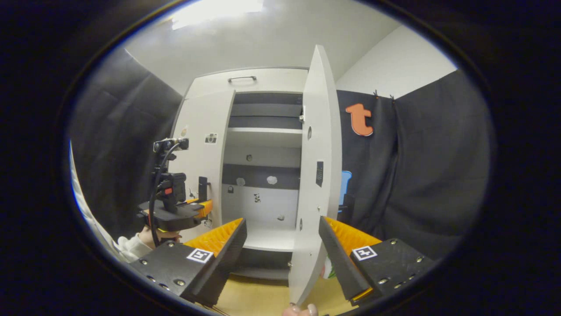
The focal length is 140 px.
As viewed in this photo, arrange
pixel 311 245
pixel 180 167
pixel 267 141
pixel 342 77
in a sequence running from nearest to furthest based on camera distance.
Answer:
pixel 311 245 → pixel 180 167 → pixel 267 141 → pixel 342 77

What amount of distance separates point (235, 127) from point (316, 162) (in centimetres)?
62.1

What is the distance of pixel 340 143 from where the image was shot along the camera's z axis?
0.140 m

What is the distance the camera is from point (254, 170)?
26.84 inches

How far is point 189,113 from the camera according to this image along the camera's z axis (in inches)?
16.43

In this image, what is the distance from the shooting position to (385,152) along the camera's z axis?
0.697 meters

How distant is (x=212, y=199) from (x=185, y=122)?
1.090ft

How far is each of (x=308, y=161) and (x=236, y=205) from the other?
0.542m

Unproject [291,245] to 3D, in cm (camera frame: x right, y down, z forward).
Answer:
(3.5, 32.6, 40.2)

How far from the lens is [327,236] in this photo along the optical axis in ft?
0.357

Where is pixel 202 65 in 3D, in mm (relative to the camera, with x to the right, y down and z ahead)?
(-1064, -1468, 1237)

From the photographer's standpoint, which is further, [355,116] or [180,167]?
[355,116]

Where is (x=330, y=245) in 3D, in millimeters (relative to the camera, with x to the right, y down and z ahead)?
(43, 84, 97)

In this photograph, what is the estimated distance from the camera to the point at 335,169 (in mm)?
138

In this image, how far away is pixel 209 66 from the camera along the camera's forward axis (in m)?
1.293

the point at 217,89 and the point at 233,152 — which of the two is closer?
the point at 217,89

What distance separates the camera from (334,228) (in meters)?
0.115

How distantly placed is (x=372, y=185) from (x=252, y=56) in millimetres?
1989

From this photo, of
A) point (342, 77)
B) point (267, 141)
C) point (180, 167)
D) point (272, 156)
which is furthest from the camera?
point (342, 77)

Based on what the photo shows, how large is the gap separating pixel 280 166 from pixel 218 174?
1.135 ft

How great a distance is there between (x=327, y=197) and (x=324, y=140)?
7.9 cm

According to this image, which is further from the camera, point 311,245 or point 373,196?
point 373,196

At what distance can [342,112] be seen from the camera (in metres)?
0.783
